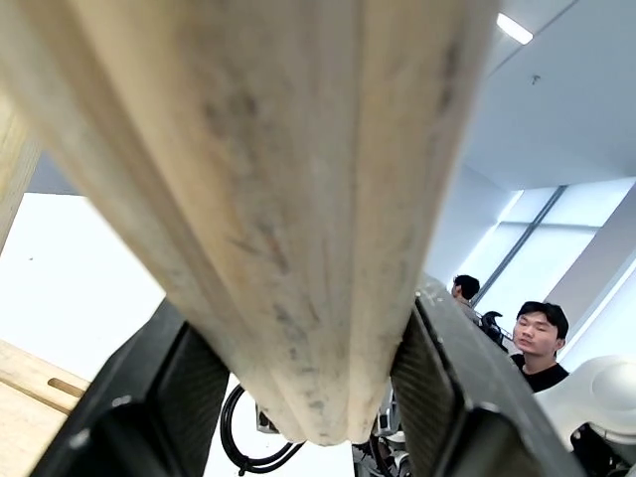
how about the point at x=317, y=412, is it farther than 8 inches from the camera
Answer yes or no.
Answer:
No
Is the distance from the camera to the point at x=618, y=431 smaller than the distance from the camera to the point at x=213, y=378? Answer yes or no.
Answer:
No
What's the z-distance of the point at x=226, y=44 from the camera? Round it.
Answer:
Around 1 inch
Work out how far the point at x=213, y=378 is from the point at x=618, y=431. Round it.
Answer:
Around 13 inches
Order the point at x=134, y=88 and the point at x=448, y=307 by distance to the camera: which is closest?
Answer:
The point at x=134, y=88
